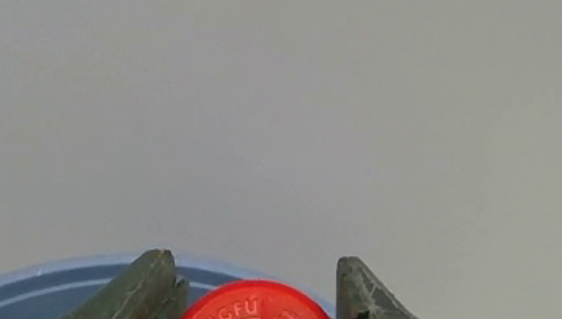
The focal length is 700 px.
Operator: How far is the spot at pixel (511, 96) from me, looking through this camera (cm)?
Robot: 29.3
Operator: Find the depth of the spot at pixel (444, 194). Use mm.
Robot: 329
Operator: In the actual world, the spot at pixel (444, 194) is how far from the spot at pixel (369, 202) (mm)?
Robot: 36
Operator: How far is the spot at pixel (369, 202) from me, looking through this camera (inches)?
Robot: 13.3
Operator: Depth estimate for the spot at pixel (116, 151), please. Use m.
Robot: 0.339
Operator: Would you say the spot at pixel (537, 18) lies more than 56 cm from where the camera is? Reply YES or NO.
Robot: NO
